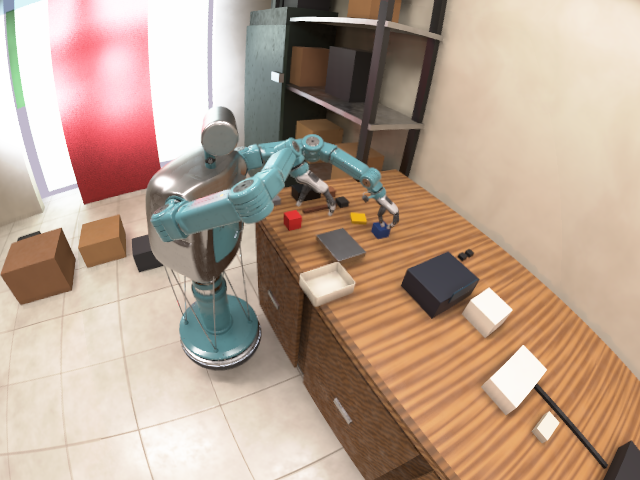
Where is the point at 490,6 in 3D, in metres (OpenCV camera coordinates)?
(0.833, -1.141, 1.034)

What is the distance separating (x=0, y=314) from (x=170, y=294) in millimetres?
1650

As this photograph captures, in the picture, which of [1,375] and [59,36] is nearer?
[1,375]

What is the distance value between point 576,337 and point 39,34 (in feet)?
16.135

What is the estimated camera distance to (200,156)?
101.1cm

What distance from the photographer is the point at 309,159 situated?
1268mm

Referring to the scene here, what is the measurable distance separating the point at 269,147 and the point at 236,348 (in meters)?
0.997

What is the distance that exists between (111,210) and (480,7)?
3.515 m

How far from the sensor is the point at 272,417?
1.444 m

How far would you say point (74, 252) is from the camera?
2176 millimetres

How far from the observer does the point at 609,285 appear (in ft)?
2.999

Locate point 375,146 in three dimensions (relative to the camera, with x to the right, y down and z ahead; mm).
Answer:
(402, -678, 2137)

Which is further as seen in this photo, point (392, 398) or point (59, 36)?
point (59, 36)

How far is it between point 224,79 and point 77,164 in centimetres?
184.8

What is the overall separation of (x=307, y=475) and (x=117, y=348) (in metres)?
1.377

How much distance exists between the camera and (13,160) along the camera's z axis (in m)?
2.046

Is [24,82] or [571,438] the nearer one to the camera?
[571,438]

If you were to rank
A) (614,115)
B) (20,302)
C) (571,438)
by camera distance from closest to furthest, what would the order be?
(571,438) → (614,115) → (20,302)

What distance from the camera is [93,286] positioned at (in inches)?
76.23

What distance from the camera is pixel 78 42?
5.889 feet

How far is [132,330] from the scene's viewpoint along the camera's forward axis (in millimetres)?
1722

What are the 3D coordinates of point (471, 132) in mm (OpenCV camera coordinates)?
(798, -566, 1419)

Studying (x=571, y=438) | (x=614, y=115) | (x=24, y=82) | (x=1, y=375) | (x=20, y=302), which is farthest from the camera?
(x=24, y=82)
